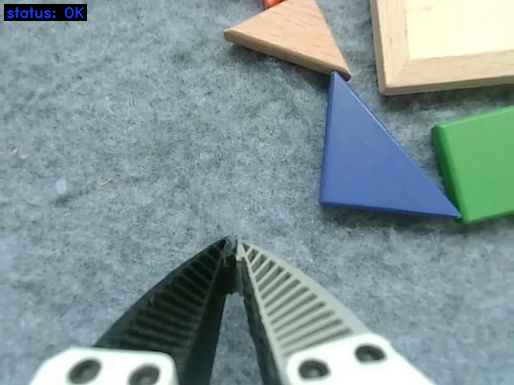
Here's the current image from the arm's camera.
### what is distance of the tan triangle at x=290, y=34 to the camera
12.7 cm.

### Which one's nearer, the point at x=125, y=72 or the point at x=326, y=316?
The point at x=326, y=316.

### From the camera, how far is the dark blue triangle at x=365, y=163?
12.2 cm.

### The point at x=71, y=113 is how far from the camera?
14.0 cm.

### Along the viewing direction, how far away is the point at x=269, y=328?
8.4 cm.

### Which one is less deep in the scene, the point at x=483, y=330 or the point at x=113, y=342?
The point at x=113, y=342.

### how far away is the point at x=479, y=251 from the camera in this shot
12.8 cm.

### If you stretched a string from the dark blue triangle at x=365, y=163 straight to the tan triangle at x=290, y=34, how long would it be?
5.2 cm.

